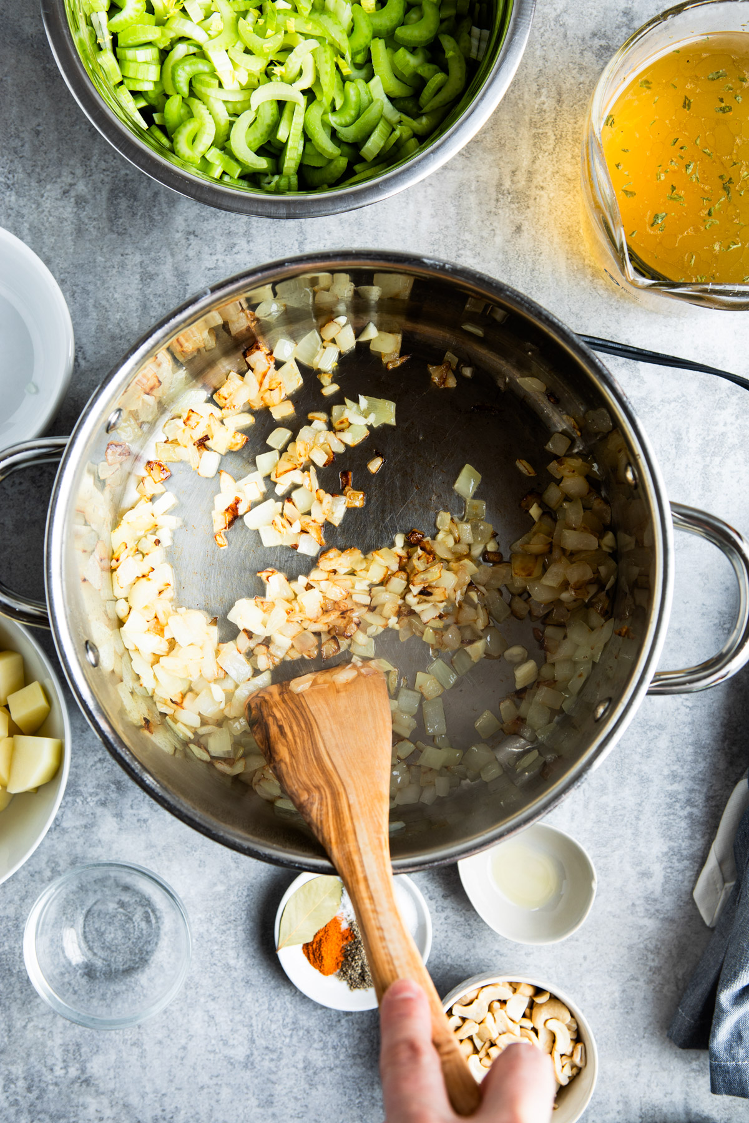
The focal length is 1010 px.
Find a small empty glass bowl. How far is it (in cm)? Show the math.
Position in the image: (107, 944)
Endpoints: (44, 999), (172, 891)
Apparent size = √((172 - 44)² + (999 - 891)²) = 167 px
Physical size ≈ 9.3 cm
Depth = focal length × physical size / apparent size = 1010 × 9.3 / 167 = 56.2 cm
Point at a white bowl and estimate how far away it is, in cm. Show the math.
Position in the image: (332, 984)
Endpoints: (292, 982), (428, 908)
Apparent size = √((428 - 292)² + (982 - 908)²) = 155 px
Physical size ≈ 8.4 cm
Depth = focal length × physical size / apparent size = 1010 × 8.4 / 155 = 54.7 cm
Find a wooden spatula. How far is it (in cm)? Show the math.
Position in the image: (355, 819)
Endpoints: (301, 677), (459, 1112)
Apparent size = √((459 - 301)² + (1112 - 677)²) = 463 px
Physical size ≈ 21.3 cm
Depth = focal length × physical size / apparent size = 1010 × 21.3 / 463 = 46.5 cm
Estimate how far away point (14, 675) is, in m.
0.53
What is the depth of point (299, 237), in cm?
53.8
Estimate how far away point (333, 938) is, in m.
0.55
